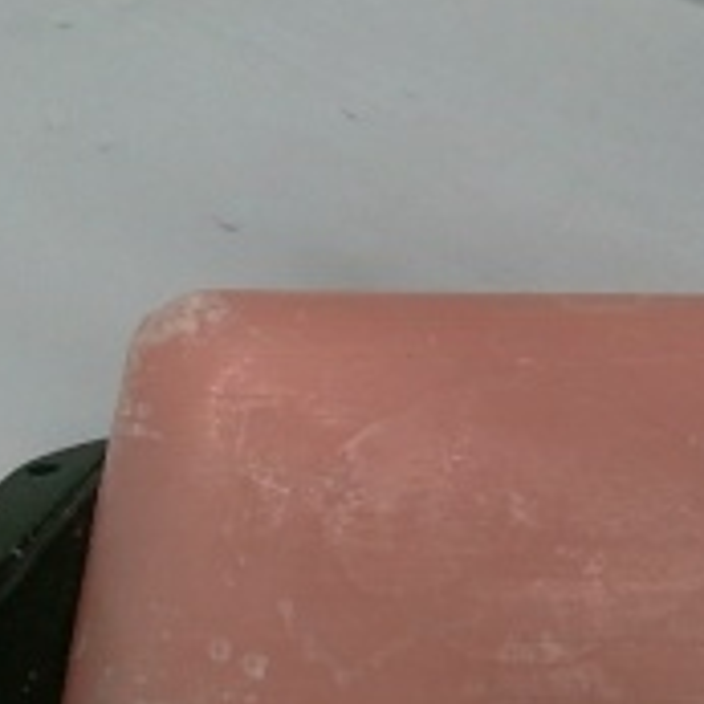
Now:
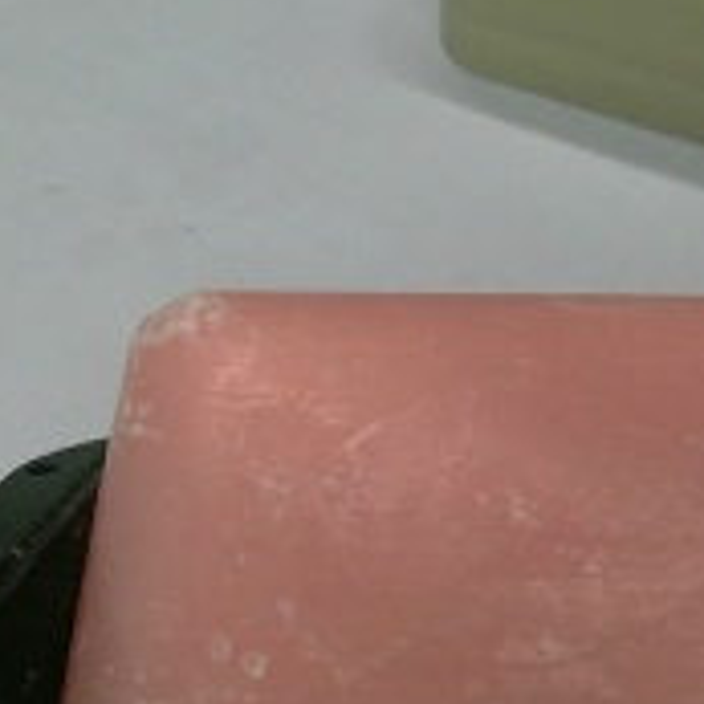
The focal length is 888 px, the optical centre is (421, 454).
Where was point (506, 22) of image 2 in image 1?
out of view
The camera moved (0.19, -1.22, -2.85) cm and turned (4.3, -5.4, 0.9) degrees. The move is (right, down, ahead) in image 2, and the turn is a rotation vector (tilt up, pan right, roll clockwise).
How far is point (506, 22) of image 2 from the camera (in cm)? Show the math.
Match in image 1: out of view, so can't triangulate
Estimated depth ≈ 18.3 cm
